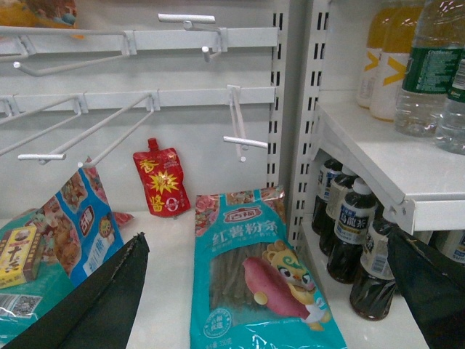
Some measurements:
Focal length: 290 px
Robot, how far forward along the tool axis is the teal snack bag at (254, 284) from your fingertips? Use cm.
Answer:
21.8
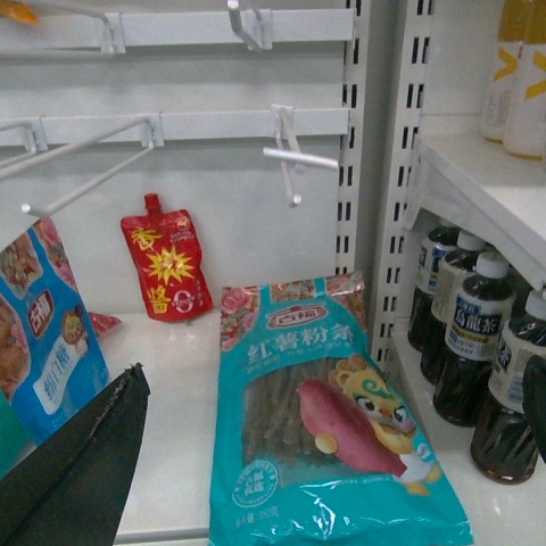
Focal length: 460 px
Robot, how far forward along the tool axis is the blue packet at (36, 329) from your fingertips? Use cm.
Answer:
21.2
